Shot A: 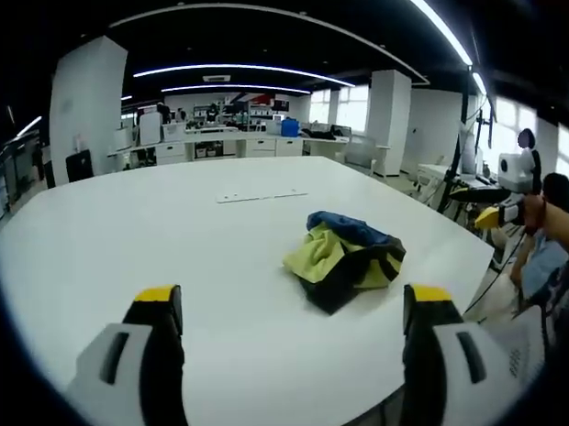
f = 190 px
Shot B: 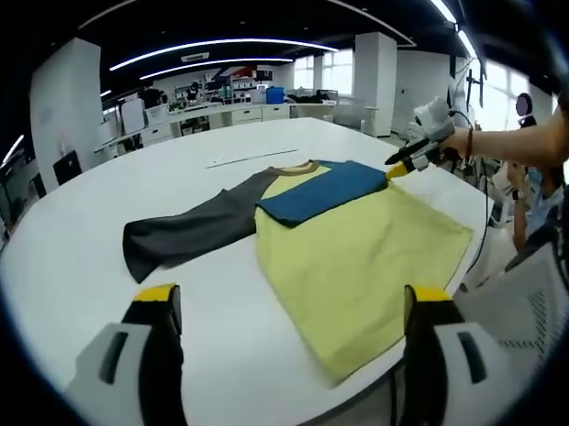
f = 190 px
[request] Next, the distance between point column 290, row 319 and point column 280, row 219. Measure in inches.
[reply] 6.4 inches
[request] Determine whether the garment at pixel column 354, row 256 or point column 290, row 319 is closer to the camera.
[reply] Point column 290, row 319
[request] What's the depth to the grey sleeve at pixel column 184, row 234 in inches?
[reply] 10.9 inches
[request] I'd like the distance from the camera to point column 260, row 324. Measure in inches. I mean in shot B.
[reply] 6.9 inches
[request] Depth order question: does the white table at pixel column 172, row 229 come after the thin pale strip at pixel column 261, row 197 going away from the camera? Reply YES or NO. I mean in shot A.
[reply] NO
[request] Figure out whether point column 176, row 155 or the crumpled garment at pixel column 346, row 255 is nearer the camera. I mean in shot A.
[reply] The crumpled garment at pixel column 346, row 255
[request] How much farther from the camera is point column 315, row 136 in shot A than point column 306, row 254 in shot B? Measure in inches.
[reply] 99.0 inches
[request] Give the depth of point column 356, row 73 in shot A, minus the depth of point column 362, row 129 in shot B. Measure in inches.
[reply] 52.2 inches
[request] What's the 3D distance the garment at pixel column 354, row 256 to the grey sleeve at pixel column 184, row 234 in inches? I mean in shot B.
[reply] 10.0 inches
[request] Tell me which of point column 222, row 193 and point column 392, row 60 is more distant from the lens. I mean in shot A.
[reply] Point column 392, row 60
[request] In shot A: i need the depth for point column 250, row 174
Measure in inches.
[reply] 32.6 inches
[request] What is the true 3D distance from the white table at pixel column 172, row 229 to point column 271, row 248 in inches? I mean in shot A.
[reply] 10.0 inches
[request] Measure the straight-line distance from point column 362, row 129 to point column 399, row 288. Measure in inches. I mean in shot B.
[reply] 107.2 inches
